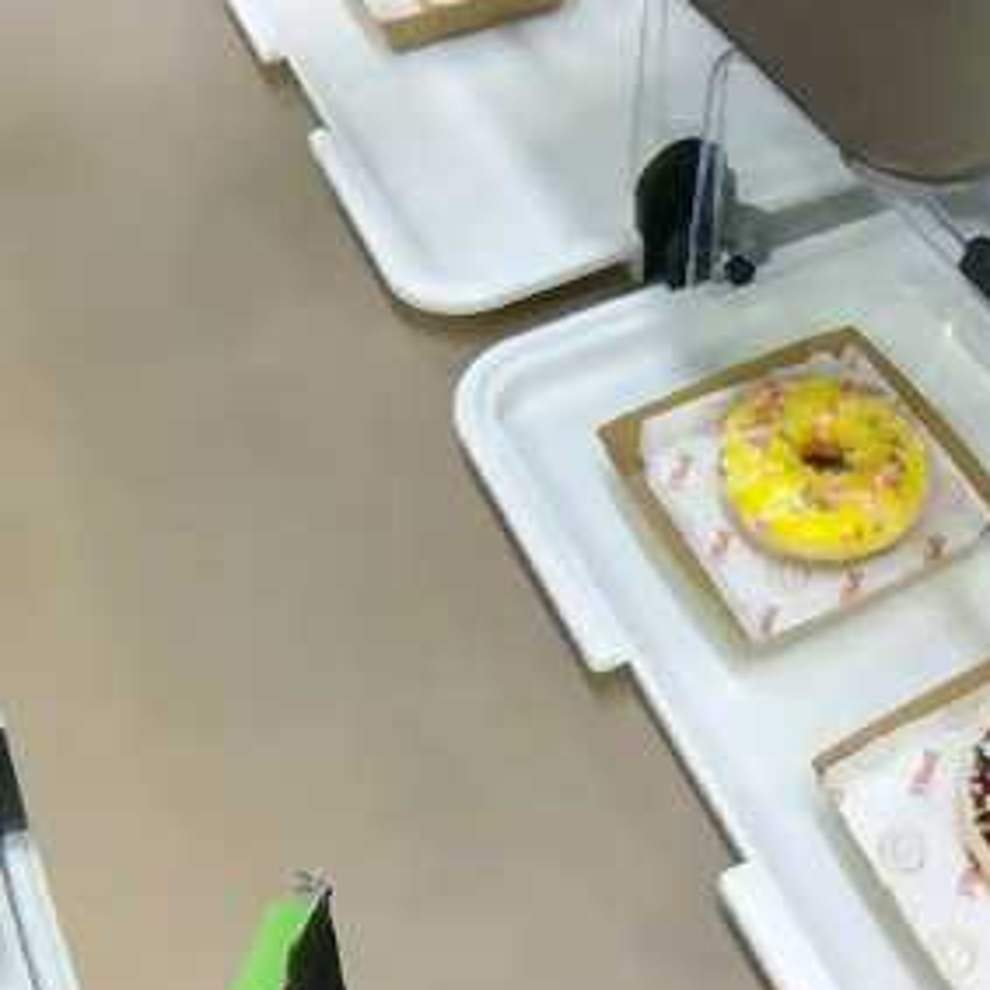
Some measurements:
Someone sees this photo directly on a screen. Which half, right or left, should they look at to find the yellow donut? -> Right
Suppose the lens faces north horizontally: is the yellow donut more to the west or east of the image centre? -> East
